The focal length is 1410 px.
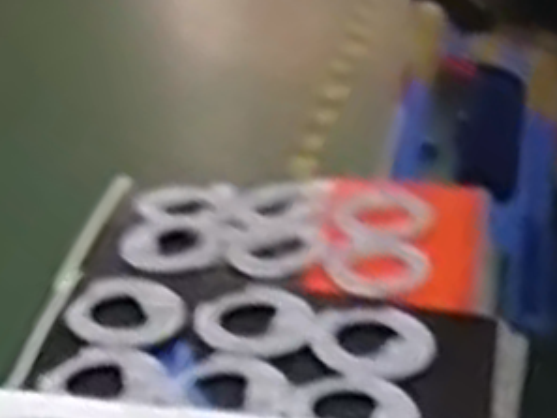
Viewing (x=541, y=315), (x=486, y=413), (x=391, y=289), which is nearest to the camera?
(x=486, y=413)

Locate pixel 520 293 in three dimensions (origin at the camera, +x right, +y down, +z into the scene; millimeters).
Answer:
(373, 130, 2203)

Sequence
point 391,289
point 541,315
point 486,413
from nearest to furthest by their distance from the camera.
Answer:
point 486,413, point 391,289, point 541,315

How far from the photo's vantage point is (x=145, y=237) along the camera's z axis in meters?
1.920

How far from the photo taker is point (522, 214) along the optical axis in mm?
2180

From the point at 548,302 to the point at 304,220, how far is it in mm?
502

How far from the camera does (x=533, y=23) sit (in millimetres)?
2066

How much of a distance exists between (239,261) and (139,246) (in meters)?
0.135

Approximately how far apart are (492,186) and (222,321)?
728 mm

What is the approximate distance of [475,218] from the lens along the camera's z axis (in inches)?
75.79

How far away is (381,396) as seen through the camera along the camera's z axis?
153.0 cm

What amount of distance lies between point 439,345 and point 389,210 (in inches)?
13.67

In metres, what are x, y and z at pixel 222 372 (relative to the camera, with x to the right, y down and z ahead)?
(-0.062, 0.179, 1.552)

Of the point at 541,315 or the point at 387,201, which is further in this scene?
the point at 541,315

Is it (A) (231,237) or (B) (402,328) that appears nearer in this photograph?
(B) (402,328)

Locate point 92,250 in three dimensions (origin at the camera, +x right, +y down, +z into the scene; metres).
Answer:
(-0.252, 0.056, 1.905)

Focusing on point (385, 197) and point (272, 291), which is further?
point (385, 197)

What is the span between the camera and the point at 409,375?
5.127ft

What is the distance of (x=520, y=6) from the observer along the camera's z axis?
2041 mm

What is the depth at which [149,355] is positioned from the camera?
61.90 inches

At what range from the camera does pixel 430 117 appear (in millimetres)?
2262

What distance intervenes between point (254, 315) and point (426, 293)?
243 millimetres

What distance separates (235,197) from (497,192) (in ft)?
1.443
